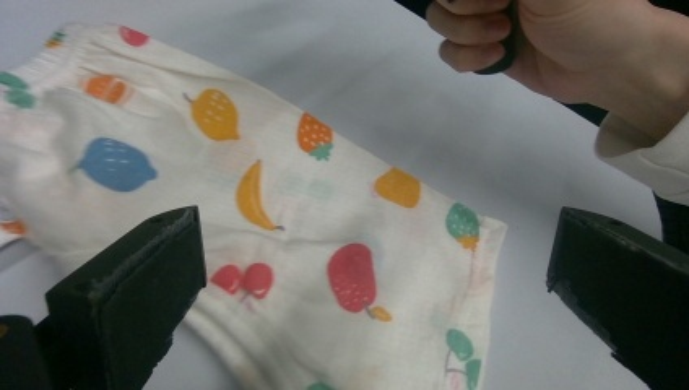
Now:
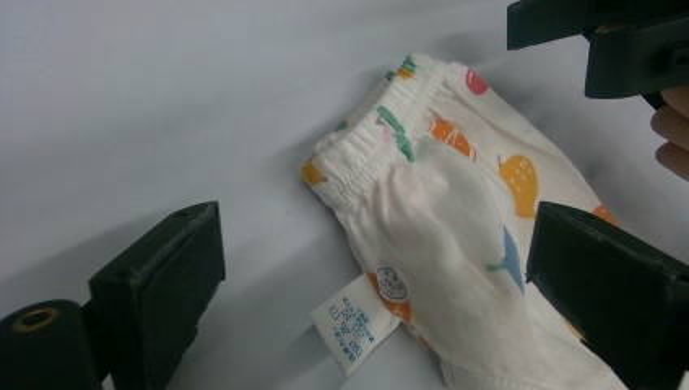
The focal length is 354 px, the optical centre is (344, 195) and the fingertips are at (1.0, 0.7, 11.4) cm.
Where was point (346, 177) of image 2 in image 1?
out of view
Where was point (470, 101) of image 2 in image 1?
[127, 53]
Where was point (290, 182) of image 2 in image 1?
out of view
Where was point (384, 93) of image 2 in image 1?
[25, 63]
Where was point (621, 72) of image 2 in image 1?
out of view
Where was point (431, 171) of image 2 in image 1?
[46, 113]
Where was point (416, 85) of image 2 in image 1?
[65, 50]
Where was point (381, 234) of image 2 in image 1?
out of view
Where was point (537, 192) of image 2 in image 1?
[237, 117]
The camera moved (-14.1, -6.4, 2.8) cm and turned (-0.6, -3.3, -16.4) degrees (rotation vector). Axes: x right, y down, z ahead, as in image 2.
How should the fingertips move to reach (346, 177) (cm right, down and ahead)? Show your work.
Same point in image 1: out of view, so can't triangulate
Depth ≈ 12.7 cm
Right of the camera = (x − centre x) × depth ÷ focal length = (346 − 344) × 12.7 ÷ 354 = 0.1 cm
Down from the camera = (y − centre y) × depth ÷ focal length = (177 − 195) × 12.7 ÷ 354 = -0.6 cm
From the fingertips = (right, down, depth) − fingertips = (0.1, -0.6, 12.7) − (1.0, 0.7, 11.4) = (-0.9, -1.3, 1.3) cm
If I closed now, would that point be between the fingertips? no
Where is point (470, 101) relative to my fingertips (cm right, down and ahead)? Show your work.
Same point in image 1: (127, 53)
Lens distortion: small
Without the rotation = (127, 53) rotated by (0.6, 3.3, 16.4) degrees = (200, 2)
Disparity in x = 200 − 470 = -270 px
Pixels from centre = 200 − 344 = -144 px
Depth = (focal length × move right − pixels from centre × move ahead) ÷ disparity = (354 × (-14.1) − (-144) × 2.8) ÷ (-270) = (-4991.4 − (-403.2)) ÷ (-270) = -4588.2 ÷ (-270) = 17.0 cm
Right of the camera = (x − centre x) × depth ÷ focal length = (470 − 344) × 17.0 ÷ 354 = 6.1 cm
Down from the camera = (y − centre y) × depth ÷ focal length = (101 − 195) × 17.0 ÷ 354 = -4.5 cm
From the fingertips = (right, down, depth) − fingertips = (6.1, -4.5, 17.0) − (1.0, 0.7, 11.4) = (5.1, -5.2, 5.6) cm
If I closed now, would that point be between the fingertips? no
